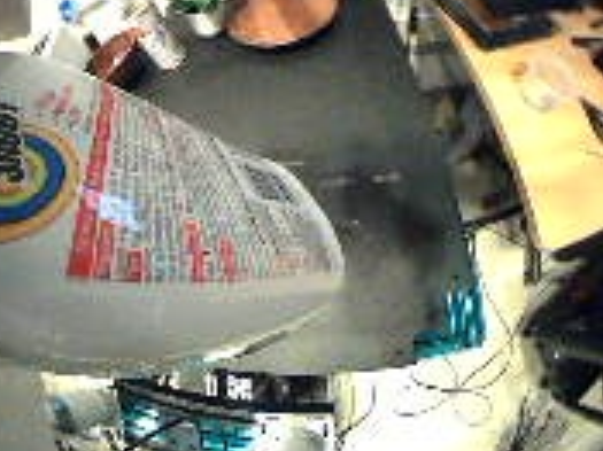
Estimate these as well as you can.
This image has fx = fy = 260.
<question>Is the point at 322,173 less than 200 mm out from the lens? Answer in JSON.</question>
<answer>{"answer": false}</answer>
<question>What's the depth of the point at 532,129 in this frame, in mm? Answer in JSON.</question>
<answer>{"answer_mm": 353}</answer>
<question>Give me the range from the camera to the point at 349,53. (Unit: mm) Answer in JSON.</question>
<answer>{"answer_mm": 440}</answer>
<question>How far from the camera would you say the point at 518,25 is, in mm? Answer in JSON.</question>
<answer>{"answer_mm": 381}</answer>
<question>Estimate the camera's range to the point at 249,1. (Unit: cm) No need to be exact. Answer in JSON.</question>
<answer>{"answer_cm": 47}</answer>
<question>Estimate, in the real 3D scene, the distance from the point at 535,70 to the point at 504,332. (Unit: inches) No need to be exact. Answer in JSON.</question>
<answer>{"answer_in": 45}</answer>
